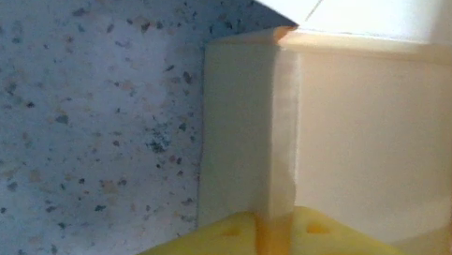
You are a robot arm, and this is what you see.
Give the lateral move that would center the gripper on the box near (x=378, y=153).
right 0.046 m

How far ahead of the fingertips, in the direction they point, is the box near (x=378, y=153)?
0.061 m

